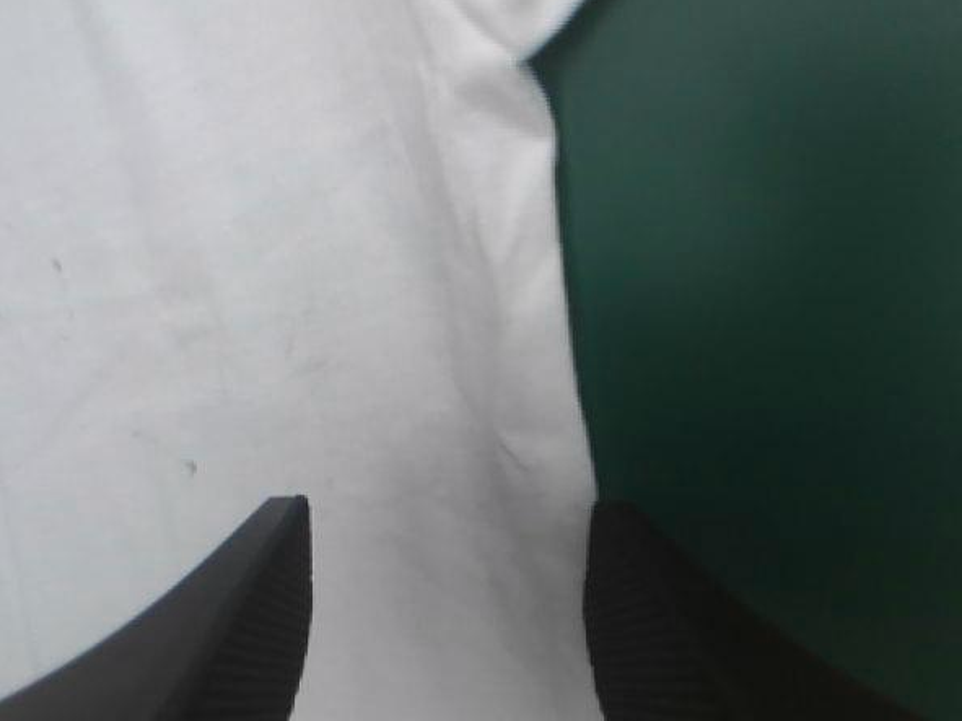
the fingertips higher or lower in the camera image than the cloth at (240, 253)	lower
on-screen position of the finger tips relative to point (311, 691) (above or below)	above
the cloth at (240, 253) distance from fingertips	72 mm
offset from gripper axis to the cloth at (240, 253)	40 mm to the left, 35 mm up
